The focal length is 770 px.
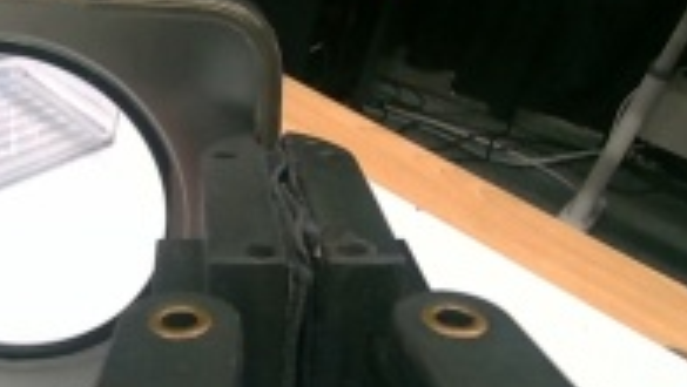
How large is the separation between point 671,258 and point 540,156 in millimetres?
386

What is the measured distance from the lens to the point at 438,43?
85.25 inches

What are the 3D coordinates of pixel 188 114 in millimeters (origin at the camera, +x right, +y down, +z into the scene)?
(-23, -12, 111)

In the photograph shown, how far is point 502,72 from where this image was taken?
2.103m

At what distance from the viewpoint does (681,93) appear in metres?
1.628

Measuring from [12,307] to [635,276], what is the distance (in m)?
0.346

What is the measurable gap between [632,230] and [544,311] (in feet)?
5.043

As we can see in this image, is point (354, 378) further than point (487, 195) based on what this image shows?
No

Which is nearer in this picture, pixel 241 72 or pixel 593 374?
pixel 241 72

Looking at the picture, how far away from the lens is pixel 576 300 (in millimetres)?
401

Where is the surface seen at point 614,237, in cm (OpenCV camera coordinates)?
(57.2, 9.1, 179.1)

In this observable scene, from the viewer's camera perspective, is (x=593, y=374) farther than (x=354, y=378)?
Yes

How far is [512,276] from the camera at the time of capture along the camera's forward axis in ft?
1.319

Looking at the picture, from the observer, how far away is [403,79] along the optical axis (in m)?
2.186

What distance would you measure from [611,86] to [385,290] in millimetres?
2115

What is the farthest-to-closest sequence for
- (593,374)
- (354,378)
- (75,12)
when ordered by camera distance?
(593,374) → (75,12) → (354,378)

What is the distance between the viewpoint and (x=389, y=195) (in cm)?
43.1

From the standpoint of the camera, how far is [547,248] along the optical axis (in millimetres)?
470

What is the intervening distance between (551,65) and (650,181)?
0.372 meters

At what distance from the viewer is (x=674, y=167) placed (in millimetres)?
2042

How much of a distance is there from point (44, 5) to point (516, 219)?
41.4 centimetres

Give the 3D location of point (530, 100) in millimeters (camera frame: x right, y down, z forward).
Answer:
(482, -251, 2141)

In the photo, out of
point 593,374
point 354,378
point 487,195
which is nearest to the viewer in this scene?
point 354,378
